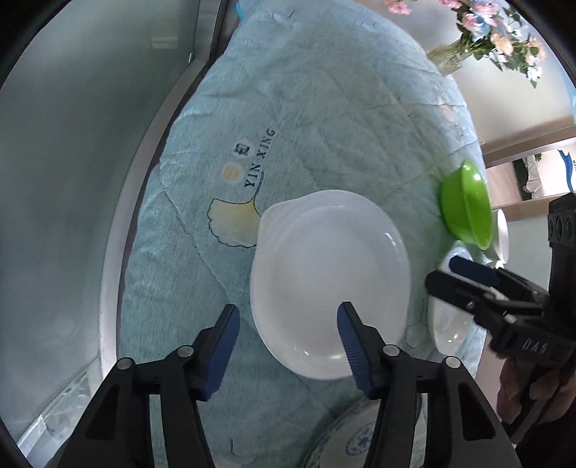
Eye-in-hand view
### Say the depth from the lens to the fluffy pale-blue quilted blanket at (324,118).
roughly 17.2 centimetres

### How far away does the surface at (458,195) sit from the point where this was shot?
roughly 20.4 centimetres

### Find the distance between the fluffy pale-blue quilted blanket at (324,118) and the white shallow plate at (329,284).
roughly 14.3 centimetres

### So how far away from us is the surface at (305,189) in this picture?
roughly 16.2 centimetres

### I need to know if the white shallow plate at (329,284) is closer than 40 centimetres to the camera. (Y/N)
Y

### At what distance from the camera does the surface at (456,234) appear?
roughly 22.9 centimetres

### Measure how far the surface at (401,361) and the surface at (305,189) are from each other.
roughly 13.2 centimetres

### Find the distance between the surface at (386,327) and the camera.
roughly 18.3 centimetres

